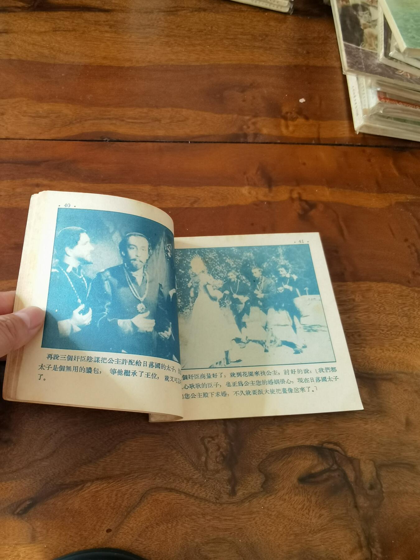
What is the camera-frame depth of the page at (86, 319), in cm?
26.4
